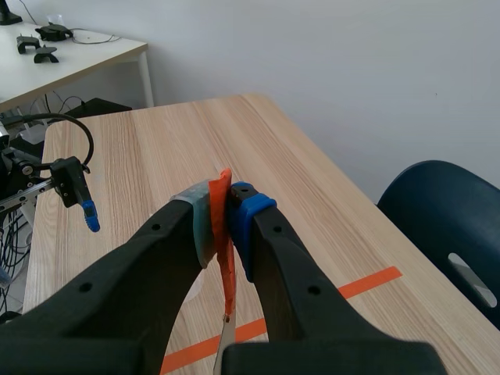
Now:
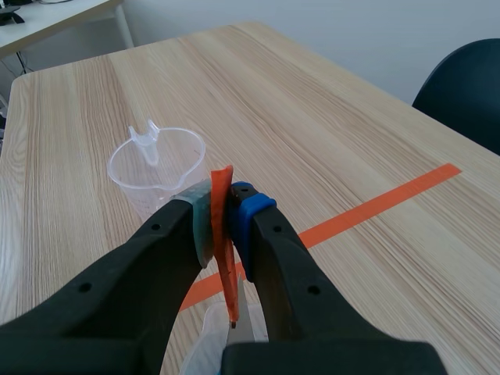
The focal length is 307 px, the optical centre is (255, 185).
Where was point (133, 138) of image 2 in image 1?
hidden
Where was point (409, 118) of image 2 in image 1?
[371, 217]
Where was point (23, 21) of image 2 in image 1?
[57, 61]
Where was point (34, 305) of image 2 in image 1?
hidden
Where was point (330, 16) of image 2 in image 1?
[327, 96]
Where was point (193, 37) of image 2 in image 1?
[206, 103]
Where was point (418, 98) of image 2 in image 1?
[386, 193]
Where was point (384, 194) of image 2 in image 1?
[339, 288]
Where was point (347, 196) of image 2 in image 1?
hidden
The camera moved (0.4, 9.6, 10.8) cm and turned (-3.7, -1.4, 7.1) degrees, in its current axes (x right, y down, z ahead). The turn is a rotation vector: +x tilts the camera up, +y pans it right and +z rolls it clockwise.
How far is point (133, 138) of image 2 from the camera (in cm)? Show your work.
Match in image 1: hidden, so can't triangulate
Depth ≈ 31.9 cm
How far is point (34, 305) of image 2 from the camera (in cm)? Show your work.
Match in image 1: hidden, so can't triangulate
Depth ≈ 28.4 cm
